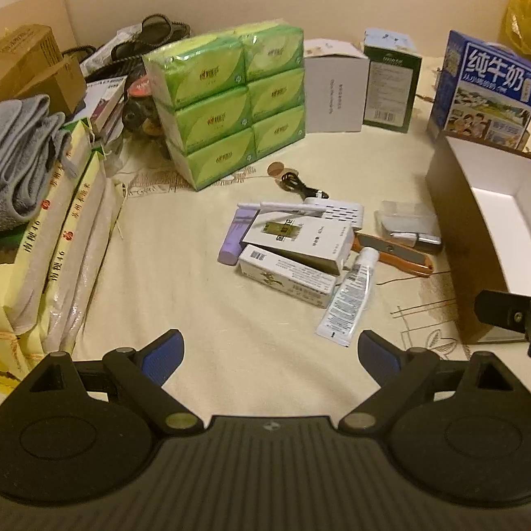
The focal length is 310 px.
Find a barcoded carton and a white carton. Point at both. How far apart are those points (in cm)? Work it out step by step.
Barcoded carton: at (288, 280), depth ~ 37.9 cm
White carton: at (300, 241), depth ~ 38.1 cm
Difference in the image plane ~ 5.1 cm
Depth difference = 38.1 - 37.9 = 0.2 cm
Distance = sqrt(difference in the image plane**2 + depth difference**2) = sqrt(5.1**2 + 0.2**2) = 5.1 cm
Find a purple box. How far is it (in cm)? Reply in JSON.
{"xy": [235, 237], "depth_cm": 43.1}
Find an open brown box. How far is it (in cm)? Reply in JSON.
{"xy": [455, 228], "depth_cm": 39.8}
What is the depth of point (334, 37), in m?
1.013
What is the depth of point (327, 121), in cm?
60.7
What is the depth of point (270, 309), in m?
0.391
